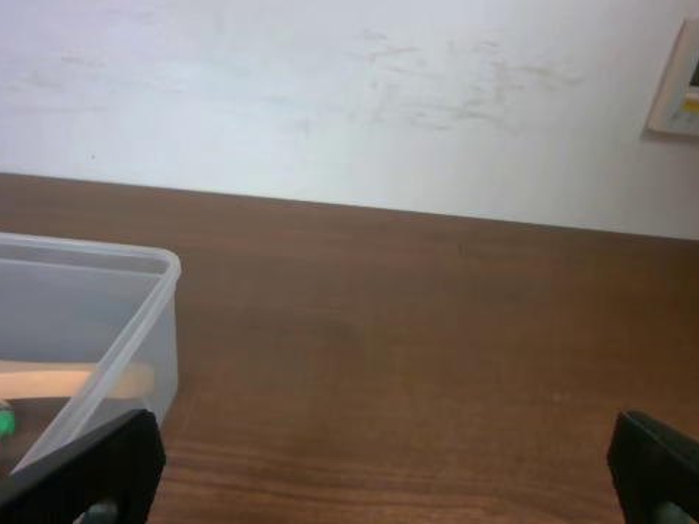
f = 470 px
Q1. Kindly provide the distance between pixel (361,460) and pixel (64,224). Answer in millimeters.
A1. About 427 mm

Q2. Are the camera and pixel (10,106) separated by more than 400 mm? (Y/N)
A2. Y

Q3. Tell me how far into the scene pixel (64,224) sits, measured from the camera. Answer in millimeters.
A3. About 530 mm

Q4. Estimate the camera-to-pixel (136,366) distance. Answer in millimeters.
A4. About 240 mm

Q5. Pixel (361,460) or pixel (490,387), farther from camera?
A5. Pixel (490,387)

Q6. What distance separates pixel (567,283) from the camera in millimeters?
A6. About 495 mm

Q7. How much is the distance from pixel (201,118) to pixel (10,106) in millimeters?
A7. About 231 mm

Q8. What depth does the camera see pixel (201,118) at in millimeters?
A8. About 589 mm

